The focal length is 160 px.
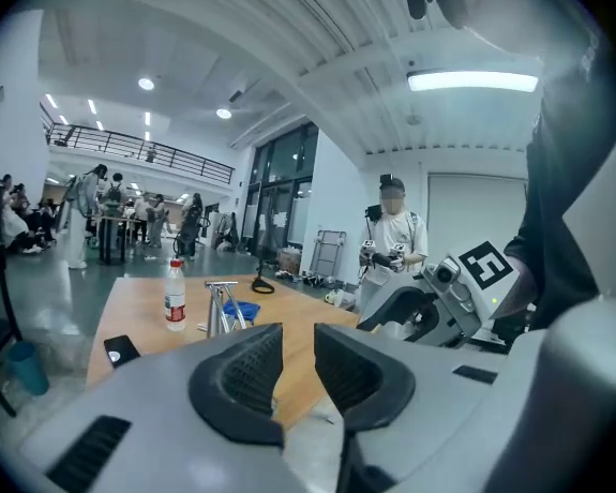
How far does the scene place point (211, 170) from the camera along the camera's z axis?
5026 millimetres

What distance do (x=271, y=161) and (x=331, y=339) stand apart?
581.8cm

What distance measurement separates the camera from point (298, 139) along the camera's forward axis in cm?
430.9

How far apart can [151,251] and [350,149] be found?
4.863 m

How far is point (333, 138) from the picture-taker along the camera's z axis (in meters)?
2.096

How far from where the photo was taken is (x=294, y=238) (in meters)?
4.209

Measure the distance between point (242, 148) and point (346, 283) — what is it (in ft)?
20.425

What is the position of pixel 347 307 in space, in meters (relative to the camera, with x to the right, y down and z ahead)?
(0.653, 0.986, 2.527)

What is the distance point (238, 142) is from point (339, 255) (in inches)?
217.66

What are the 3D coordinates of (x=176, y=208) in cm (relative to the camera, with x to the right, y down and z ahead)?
(-443.7, -130.5, 442.8)

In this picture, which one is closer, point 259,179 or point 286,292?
point 286,292

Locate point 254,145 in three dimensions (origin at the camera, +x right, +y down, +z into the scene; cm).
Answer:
(-194.7, -378.7, 525.0)

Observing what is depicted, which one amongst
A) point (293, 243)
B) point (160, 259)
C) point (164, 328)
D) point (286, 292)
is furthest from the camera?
point (293, 243)

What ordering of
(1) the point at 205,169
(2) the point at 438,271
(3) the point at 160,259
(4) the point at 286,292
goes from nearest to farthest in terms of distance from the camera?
1. (2) the point at 438,271
2. (4) the point at 286,292
3. (3) the point at 160,259
4. (1) the point at 205,169

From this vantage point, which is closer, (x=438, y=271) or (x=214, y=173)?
(x=438, y=271)

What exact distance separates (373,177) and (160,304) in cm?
325.5

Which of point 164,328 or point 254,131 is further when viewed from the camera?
point 254,131

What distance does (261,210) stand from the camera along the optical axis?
5.136 m

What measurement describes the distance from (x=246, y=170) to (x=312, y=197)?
3407 mm

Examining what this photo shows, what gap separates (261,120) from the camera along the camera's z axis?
408.7 cm

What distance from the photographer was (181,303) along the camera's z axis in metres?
0.398

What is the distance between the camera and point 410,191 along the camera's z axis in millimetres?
2381

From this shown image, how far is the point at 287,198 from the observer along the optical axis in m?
4.451
